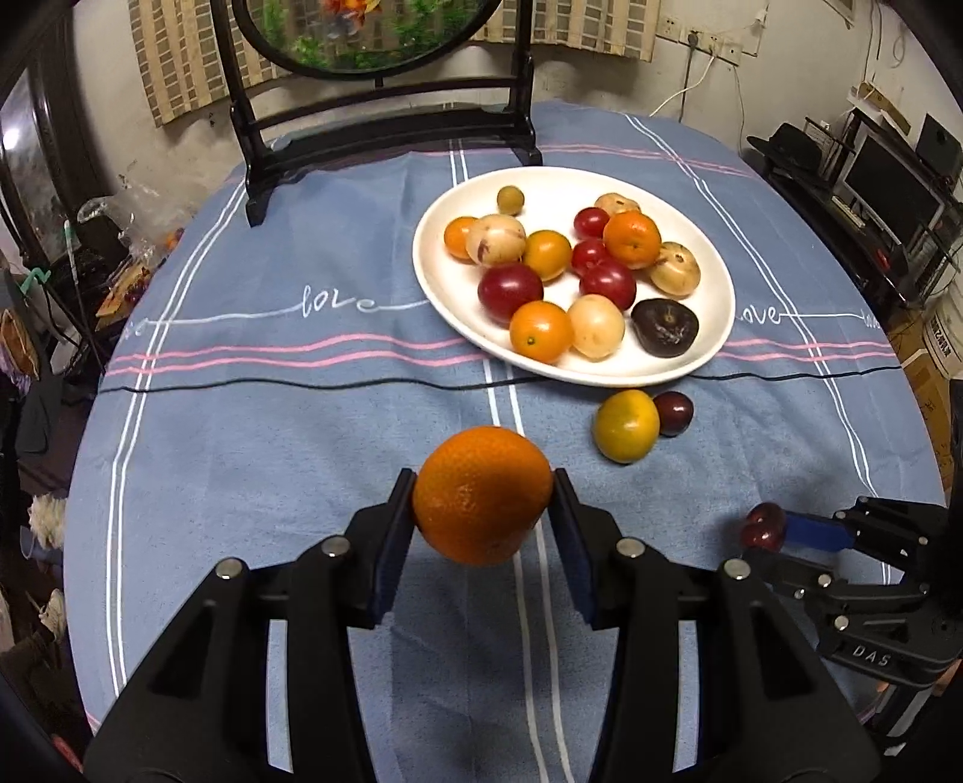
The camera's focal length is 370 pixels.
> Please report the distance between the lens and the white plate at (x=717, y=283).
9.8 in
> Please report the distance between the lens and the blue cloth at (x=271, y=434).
8.1 in
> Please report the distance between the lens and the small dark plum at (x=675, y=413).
7.7 in
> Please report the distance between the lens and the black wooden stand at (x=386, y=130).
14.4 in
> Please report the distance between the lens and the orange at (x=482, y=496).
3.8 in
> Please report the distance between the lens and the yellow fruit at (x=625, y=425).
7.3 in
